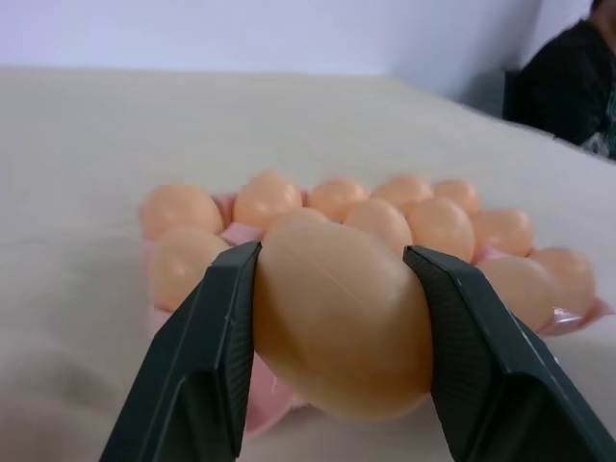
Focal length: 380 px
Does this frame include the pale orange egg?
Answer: yes
